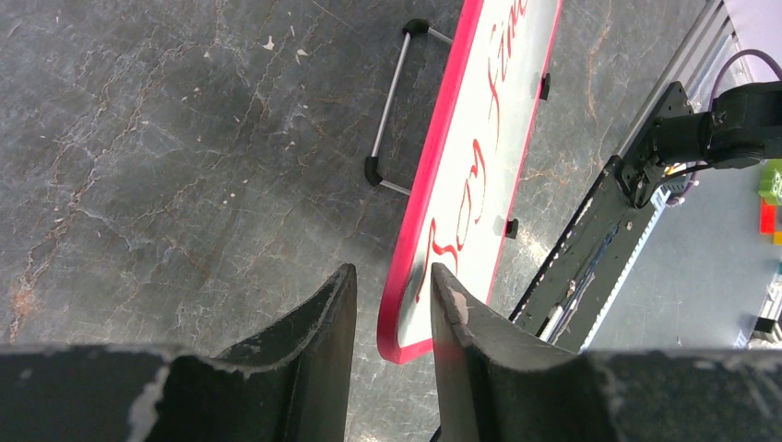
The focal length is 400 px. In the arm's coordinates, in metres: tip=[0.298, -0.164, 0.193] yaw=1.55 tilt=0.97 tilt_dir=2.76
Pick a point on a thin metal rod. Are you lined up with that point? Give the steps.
Thin metal rod: at (406, 45)
Going straight down, the gripper lands at: (392, 272)
Gap right in the image ≈ 0.105 m
Gap up in the image ≈ 0.177 m
Image right, in the arm's axes = (cos(yaw), sin(yaw)) = (cos(1.55), sin(1.55)) = (0.021, 1.000)
Image up, in the arm's axes = (-sin(yaw), cos(yaw)) = (-1.000, 0.021)
Move = gap right × image right + gap up × image up = 0.105 × (0.021, 1.000) + 0.177 × (-1.000, 0.021) = (-0.175, 0.109) m
Goal = tip + move = (0.298, -0.164) + (-0.175, 0.109) = (0.123, -0.055) m
Length of the move = √((-0.175)² + 0.109²) = 0.206 m
Lined up (within 0.02 m)? 0.206 ≥ 0.02, so no
